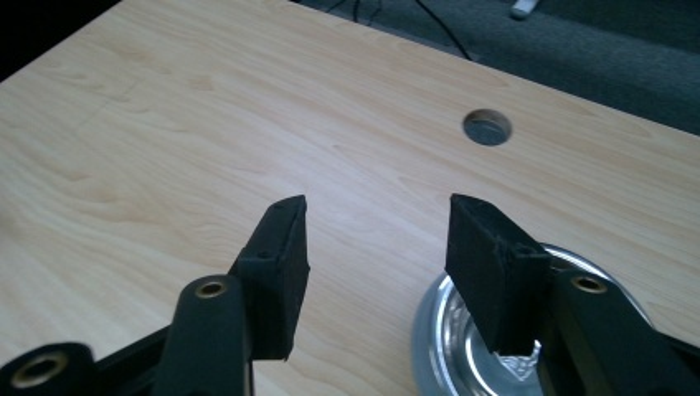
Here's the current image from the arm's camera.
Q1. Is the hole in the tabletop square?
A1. No, the hole in the tabletop is round.

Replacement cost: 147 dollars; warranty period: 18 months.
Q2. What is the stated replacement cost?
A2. The stated replacement cost is 147 dollars.

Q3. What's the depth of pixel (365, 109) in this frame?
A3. 38.7 cm.

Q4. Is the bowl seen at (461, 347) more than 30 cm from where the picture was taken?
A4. No.

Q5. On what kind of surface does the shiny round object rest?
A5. A light wood-grain tabletop

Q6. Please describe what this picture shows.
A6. The picture shows the two dark jaws of a gripper above a light wood-grain table, with a shiny metallic round dish partly hidden behind the right jaw and a round hole near the table's far edge.

